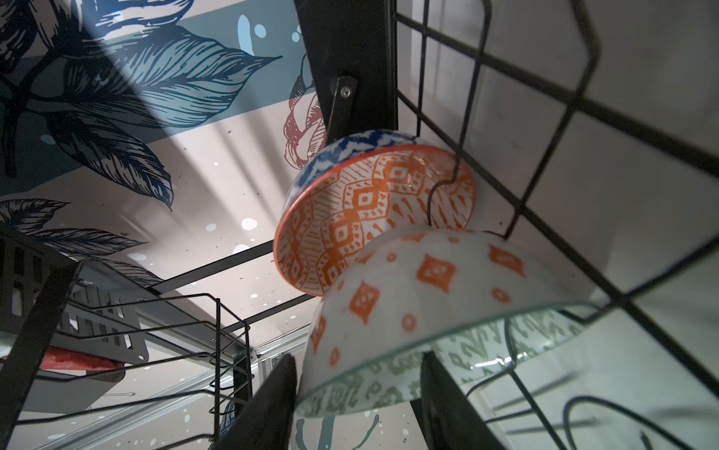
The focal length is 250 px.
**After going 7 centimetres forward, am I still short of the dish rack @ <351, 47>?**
yes

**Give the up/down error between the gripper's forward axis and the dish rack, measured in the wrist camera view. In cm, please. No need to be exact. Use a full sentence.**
In the gripper's frame, the dish rack sits relative to its pointing line, up or down, at 10 centimetres up.

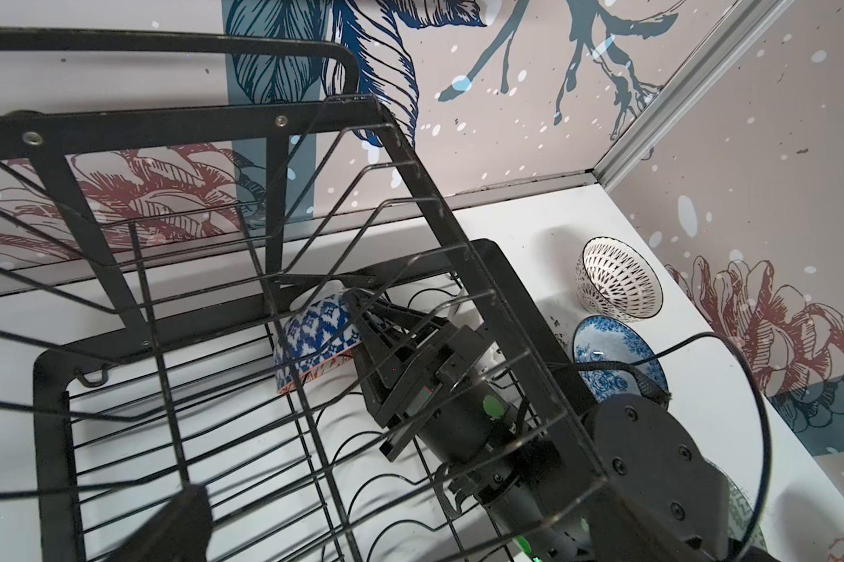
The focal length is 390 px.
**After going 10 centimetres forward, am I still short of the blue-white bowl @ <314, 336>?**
yes

